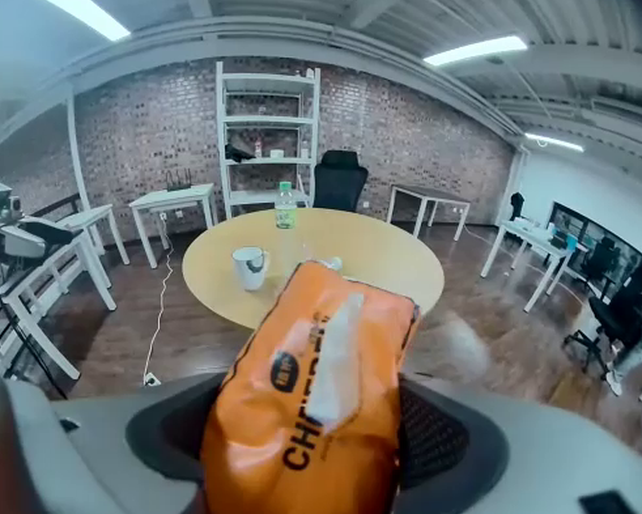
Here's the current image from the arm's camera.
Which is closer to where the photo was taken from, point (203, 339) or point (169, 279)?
Point (203, 339)
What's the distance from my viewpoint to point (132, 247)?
2.201 m
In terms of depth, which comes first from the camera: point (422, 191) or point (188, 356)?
Point (188, 356)
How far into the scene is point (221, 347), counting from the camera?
1.087 m
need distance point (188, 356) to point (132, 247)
2.428 m
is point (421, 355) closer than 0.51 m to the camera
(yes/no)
No
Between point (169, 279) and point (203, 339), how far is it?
0.973 m
